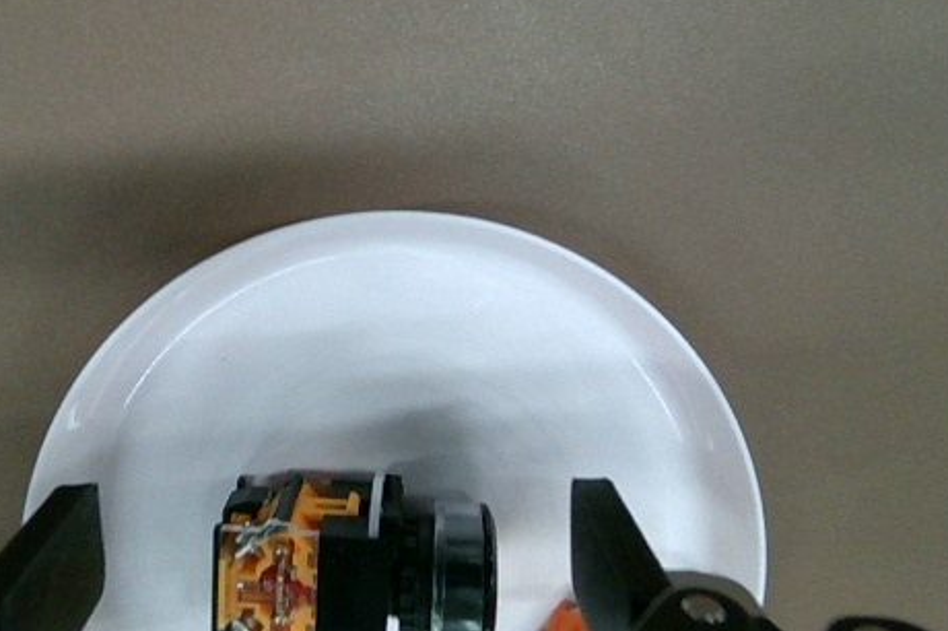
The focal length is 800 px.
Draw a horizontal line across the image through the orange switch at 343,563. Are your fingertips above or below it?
above
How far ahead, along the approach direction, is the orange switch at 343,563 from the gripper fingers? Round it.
approx. 2 centimetres
